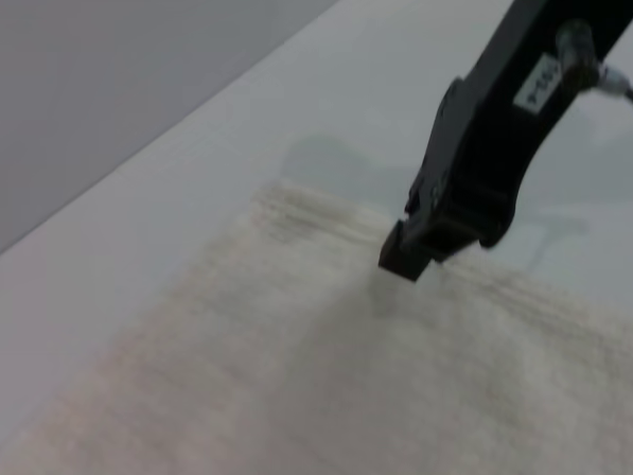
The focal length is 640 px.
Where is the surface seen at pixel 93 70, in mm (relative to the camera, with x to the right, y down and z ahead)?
(-139, -105, 407)

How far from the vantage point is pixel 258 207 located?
1.280ft

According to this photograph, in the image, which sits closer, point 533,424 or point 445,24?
point 533,424

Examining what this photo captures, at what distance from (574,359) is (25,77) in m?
0.324

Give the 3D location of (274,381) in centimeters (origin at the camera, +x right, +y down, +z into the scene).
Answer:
(-2.0, 6.6, 29.7)

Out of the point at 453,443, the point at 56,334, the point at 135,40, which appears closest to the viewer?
the point at 453,443

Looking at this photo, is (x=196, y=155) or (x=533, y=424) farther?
(x=196, y=155)

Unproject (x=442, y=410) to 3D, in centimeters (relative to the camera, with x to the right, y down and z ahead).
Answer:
(5.4, 7.4, 27.6)

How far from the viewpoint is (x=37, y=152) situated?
0.391m

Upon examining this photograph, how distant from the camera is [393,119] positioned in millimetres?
441

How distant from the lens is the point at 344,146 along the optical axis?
42.5cm

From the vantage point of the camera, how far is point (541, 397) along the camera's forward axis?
275 millimetres

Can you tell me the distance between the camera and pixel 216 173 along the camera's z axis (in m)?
0.423

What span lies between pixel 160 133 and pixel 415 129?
0.182 meters

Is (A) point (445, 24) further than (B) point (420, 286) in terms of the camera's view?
Yes

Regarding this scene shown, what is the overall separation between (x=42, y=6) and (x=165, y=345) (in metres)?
0.204

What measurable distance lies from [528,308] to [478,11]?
1.042ft

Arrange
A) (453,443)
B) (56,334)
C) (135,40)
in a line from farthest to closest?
(135,40)
(56,334)
(453,443)

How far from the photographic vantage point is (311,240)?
1.189 feet

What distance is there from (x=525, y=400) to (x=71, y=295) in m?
0.241

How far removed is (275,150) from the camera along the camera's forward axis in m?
0.434

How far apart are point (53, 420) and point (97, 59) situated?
8.83 inches

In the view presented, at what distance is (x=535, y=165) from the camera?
38.5 cm
